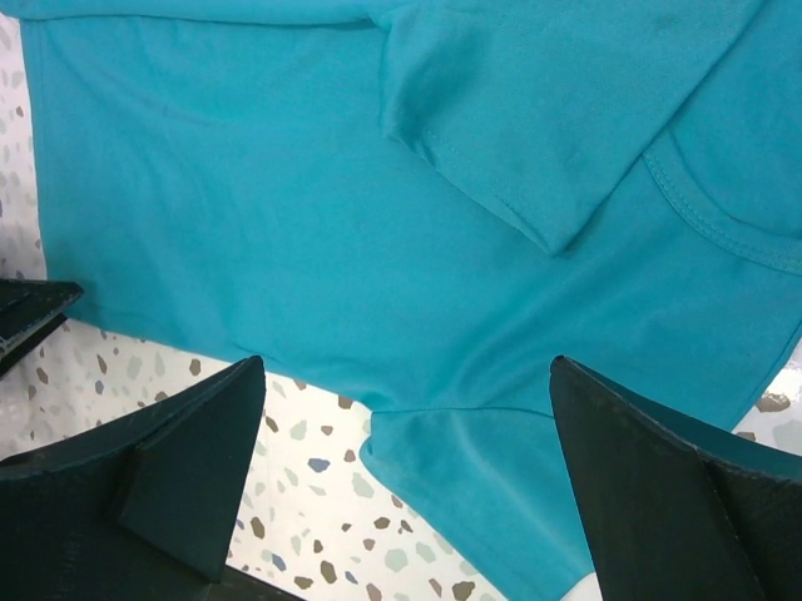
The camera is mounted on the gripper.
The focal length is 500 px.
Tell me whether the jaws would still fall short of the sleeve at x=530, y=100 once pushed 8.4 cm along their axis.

yes

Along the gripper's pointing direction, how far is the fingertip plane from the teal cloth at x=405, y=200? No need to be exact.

Roughly 15 cm ahead of the tips.

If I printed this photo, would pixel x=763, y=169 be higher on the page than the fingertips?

Yes.

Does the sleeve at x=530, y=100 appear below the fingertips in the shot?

No.

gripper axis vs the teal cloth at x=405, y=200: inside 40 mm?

no

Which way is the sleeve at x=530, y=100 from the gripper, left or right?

It's right for the sleeve at x=530, y=100.

